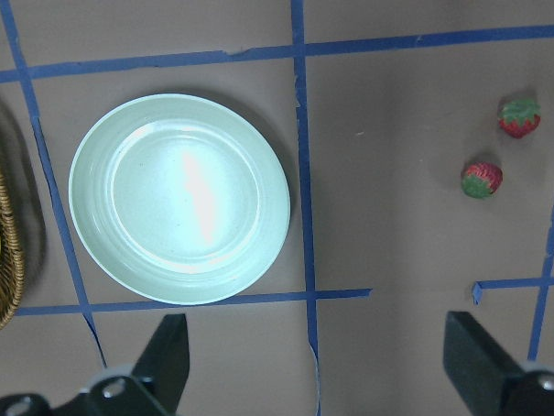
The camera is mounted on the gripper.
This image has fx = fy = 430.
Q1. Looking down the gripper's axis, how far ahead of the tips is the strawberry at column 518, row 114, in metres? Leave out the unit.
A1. 0.216

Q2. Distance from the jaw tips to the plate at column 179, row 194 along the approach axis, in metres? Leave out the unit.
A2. 0.243

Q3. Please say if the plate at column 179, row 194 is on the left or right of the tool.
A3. left

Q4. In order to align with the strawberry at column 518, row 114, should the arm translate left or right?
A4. right

